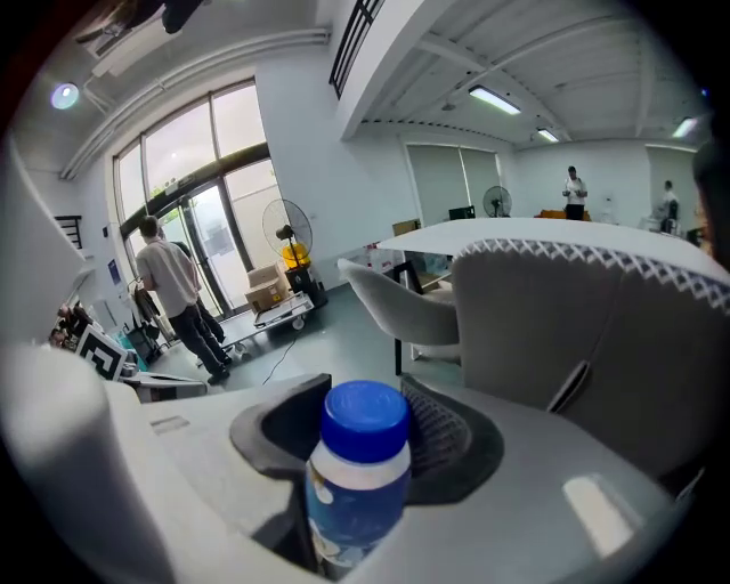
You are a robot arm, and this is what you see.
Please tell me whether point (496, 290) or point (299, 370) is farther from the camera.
The more distant is point (299, 370).

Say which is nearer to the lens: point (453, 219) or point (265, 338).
The closer one is point (265, 338).

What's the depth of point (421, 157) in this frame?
Estimated at 300 cm.

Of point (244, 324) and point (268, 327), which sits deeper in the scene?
Looks like point (244, 324).

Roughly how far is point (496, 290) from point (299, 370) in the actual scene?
~140 cm

